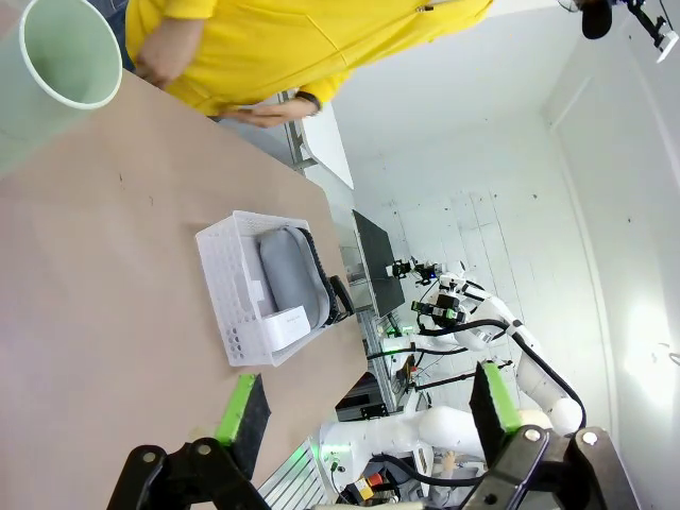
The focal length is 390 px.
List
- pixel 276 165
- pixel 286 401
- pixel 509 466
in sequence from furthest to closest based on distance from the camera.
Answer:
pixel 276 165
pixel 286 401
pixel 509 466

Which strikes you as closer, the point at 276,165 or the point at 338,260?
the point at 276,165

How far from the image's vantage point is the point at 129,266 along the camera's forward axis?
14.98 inches

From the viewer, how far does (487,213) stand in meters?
3.383

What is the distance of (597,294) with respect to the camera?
296.1 centimetres

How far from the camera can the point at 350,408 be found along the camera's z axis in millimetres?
2155

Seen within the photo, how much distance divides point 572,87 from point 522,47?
72.6 cm

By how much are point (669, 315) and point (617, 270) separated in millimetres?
701

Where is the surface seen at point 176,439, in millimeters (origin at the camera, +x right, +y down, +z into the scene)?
(-183, 200, 373)

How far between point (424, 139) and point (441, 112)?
451mm

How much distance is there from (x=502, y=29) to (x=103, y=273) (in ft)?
8.666

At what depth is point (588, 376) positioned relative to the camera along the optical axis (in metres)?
2.956

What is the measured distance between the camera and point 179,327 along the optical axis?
0.437 metres

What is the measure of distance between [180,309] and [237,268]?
0.308 feet

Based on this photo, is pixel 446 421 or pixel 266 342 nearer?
pixel 266 342

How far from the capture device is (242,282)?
1.615 ft

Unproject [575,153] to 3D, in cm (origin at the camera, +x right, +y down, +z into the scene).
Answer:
(207.8, -94.8, 286.9)

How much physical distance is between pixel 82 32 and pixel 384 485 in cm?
130.8

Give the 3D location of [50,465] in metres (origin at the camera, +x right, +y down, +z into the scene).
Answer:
(-0.236, 0.167, 0.216)

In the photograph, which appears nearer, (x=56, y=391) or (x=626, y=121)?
(x=56, y=391)

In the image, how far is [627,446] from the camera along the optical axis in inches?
101.75

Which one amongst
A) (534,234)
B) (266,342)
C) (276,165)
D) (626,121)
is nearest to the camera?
(266,342)

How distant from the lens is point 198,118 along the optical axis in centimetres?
58.8
